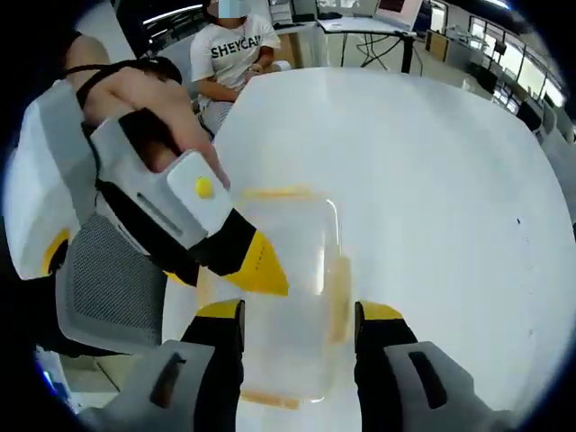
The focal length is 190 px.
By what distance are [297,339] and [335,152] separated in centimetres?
24.9

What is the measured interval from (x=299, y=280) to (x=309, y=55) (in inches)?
89.55

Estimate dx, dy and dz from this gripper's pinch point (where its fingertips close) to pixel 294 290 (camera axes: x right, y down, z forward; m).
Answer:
(-0.011, 0.021, 0.065)

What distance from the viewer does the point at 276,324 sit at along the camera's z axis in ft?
0.589

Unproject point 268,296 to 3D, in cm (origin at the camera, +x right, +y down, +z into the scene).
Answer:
(-2.9, 8.4, 19.4)

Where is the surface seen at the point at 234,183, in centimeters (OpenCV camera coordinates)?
(-9.0, -5.3, 27.1)

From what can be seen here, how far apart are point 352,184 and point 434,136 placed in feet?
0.685

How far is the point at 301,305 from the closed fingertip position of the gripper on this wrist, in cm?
6.7

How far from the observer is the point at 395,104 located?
30.5cm

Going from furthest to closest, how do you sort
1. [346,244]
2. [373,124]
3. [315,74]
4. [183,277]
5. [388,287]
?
[315,74] → [373,124] → [346,244] → [388,287] → [183,277]

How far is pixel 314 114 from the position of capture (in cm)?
31.4

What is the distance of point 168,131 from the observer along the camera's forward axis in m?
0.062

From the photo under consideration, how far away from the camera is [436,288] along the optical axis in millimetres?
162

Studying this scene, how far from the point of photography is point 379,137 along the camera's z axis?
26.7cm

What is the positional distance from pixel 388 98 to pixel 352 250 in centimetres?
34.8

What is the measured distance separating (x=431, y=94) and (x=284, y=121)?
1.313 feet

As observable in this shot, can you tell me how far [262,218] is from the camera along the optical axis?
0.237 metres

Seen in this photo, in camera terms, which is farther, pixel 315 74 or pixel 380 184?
pixel 315 74

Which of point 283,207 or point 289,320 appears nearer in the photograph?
point 289,320

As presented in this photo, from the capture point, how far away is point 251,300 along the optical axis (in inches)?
7.69

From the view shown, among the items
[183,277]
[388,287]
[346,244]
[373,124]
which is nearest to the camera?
[183,277]

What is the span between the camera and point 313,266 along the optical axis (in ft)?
0.659

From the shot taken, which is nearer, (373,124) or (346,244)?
(346,244)

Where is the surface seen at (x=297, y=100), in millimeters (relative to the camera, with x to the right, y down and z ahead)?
(5, -250, 347)

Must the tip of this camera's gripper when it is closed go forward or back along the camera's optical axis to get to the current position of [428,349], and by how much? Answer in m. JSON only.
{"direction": "back", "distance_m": 0.080}

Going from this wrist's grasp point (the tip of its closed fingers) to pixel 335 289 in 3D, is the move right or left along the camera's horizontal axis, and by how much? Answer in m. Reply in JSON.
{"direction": "right", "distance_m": 0.031}

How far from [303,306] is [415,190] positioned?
203mm
